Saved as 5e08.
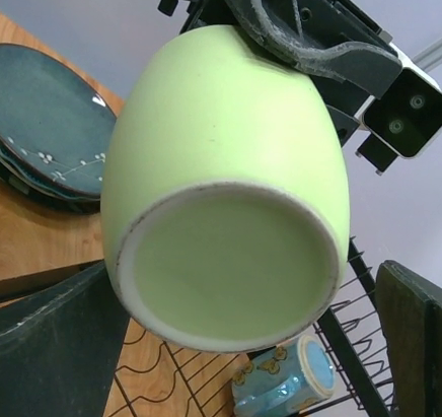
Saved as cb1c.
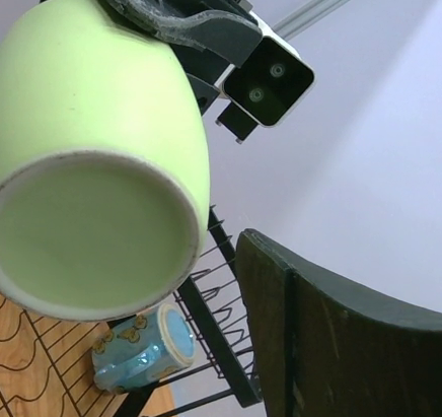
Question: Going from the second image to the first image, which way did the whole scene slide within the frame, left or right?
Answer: right

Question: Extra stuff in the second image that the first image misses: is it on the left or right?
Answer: right

